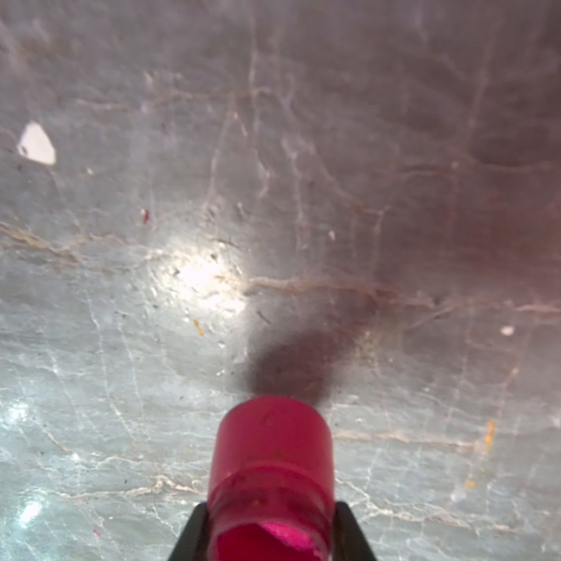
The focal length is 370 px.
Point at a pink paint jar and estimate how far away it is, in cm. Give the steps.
Pixel: (272, 483)
Endpoints: (208, 496), (333, 496)
Apparent span = 333 − 208 = 125 px
Actual span ≈ 2.9 cm
Distance from the camera = focal length × actual span / apparent span = 370 × 2.9 / 125 = 8.6 cm
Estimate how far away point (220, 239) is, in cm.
9.3
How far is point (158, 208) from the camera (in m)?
0.091
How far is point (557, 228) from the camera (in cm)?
8.4
